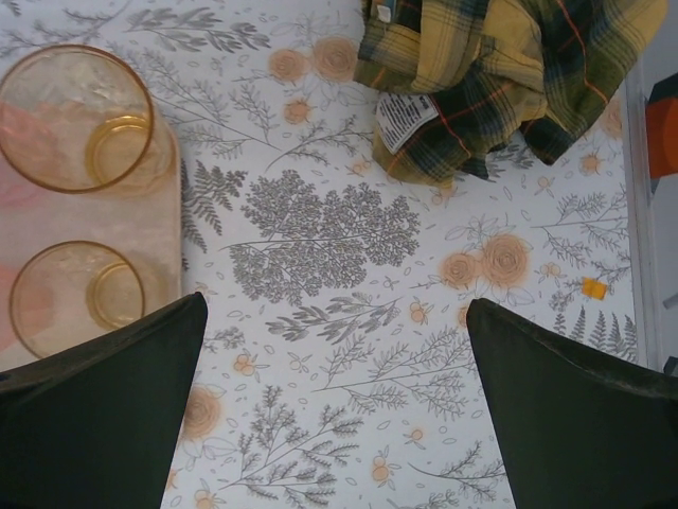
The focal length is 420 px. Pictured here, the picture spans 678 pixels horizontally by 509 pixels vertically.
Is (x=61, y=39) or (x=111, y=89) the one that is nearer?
(x=111, y=89)

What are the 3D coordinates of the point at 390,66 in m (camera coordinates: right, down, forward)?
(0.034, -0.128, 0.286)

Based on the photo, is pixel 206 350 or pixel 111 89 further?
pixel 206 350

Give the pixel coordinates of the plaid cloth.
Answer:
(509, 74)

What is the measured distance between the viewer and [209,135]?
0.328 m

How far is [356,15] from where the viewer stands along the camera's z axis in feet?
1.138

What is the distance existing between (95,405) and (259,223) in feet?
0.831

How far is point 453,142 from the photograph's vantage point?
29.3 centimetres

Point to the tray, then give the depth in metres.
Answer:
(155,223), 0.317 metres

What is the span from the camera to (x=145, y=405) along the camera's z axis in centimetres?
10.4

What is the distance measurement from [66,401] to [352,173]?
28.8 cm

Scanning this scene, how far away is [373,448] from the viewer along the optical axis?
336mm

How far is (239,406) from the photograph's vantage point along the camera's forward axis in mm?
324

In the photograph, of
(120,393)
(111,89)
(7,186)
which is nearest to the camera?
(120,393)

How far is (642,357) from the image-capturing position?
0.387m

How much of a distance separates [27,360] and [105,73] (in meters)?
0.213

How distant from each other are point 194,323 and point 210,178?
21.2 centimetres

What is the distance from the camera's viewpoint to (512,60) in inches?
11.35

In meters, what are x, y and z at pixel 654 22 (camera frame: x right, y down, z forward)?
(0.240, -0.176, 0.317)
